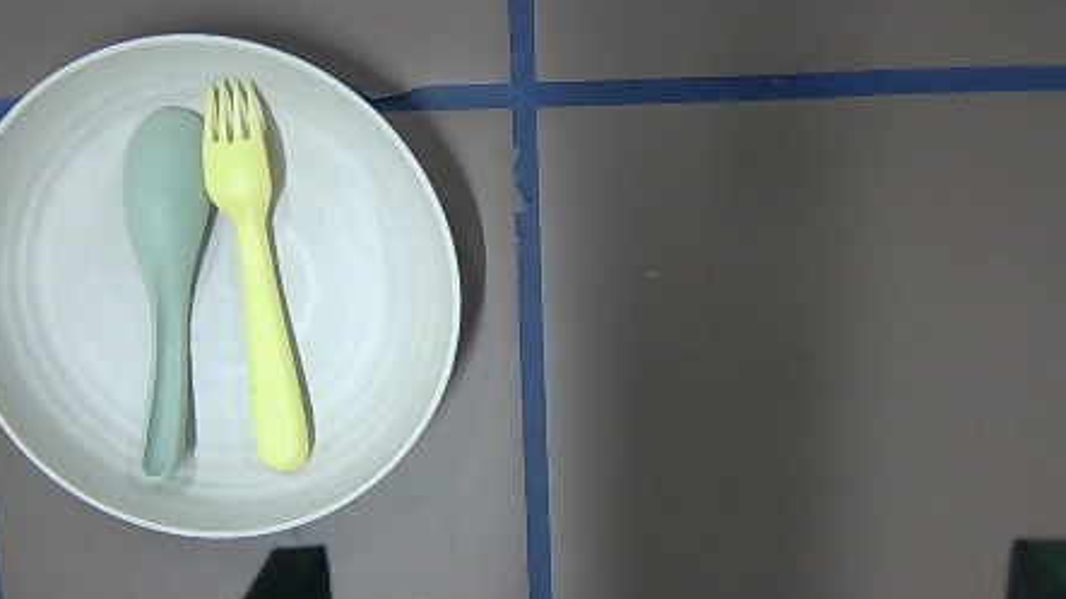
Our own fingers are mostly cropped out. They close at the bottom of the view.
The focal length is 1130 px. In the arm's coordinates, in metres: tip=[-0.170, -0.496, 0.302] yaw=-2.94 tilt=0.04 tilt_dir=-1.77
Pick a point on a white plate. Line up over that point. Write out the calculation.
White plate: pixel (49, 301)
Spot straight below the gripper: (619, 266)
Offset right in the picture ≈ -0.235 m
Offset up in the picture ≈ -0.011 m
Picture right, in the arm's axes = (cos(yaw), sin(yaw)) = (cos(-2.94), sin(-2.94)) = (-0.980, -0.200)
Picture up, in the arm's axes = (-sin(yaw), cos(yaw)) = (0.200, -0.980)
Move = offset right × picture right + offset up × picture up = -0.235 × (-0.980, -0.200) + (-0.011) × (0.200, -0.980) = (0.228, 0.058) m
New position = tip + move = (-0.170, -0.496) + (0.228, 0.058) = (0.058, -0.438) m
Length of the move = √(0.228² + 0.058²) = 0.235 m
Lined up to begin with (within 0.02 m)? 0.235 ≥ 0.02, so no
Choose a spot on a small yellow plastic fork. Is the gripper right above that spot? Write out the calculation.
Small yellow plastic fork: pixel (237, 169)
Spot straight below the gripper: (619, 266)
Offset right in the picture ≈ -0.148 m
Offset up in the picture ≈ 0.043 m
Picture right, in the arm's axes = (cos(yaw), sin(yaw)) = (cos(-2.94), sin(-2.94)) = (-0.980, -0.200)
Picture up, in the arm's axes = (-sin(yaw), cos(yaw)) = (0.200, -0.980)
Move = offset right × picture right + offset up × picture up = -0.148 × (-0.980, -0.200) + 0.043 × (0.200, -0.980) = (0.154, -0.013) m
New position = tip + move = (-0.170, -0.496) + (0.154, -0.013) = (-0.016, -0.509) m
Length of the move = √(0.154² + (-0.013)²) = 0.155 m
Lined up (within 0.02 m)? 0.155 ≥ 0.02, so no
